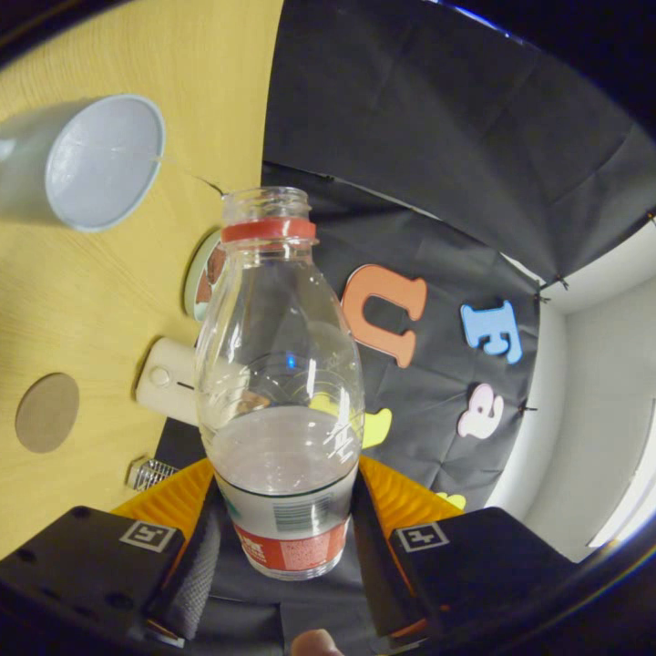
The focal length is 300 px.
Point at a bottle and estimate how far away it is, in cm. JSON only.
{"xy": [281, 381], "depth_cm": 9.0}
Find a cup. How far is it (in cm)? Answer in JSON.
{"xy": [82, 192], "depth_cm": 9.9}
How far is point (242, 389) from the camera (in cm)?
9.2
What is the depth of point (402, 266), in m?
0.99
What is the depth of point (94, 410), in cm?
35.1
